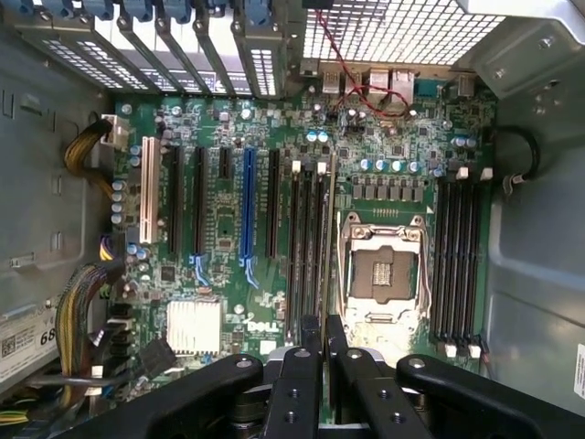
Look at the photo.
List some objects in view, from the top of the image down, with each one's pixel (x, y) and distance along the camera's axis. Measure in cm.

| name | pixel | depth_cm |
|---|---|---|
| red wire | [357, 89] | 26.0 |
| black cable | [534, 145] | 25.2 |
| multicolored cable bundle | [79, 148] | 23.2 |
| green motherboard | [229, 216] | 30.5 |
| multicolored cable bundle | [106, 251] | 26.9 |
| black cable | [110, 330] | 28.5 |
| multicolored cable bundle | [73, 343] | 22.6 |
| black cable | [128, 376] | 24.1 |

